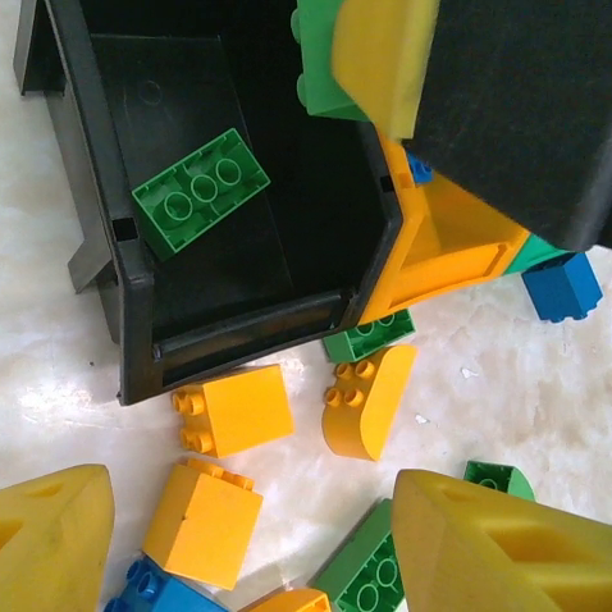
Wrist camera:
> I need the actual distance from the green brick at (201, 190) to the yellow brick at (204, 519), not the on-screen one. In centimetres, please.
14
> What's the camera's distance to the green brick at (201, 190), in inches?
9
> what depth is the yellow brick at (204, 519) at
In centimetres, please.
20
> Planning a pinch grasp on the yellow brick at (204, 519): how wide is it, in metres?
0.04
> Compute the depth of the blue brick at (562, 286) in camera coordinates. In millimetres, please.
352
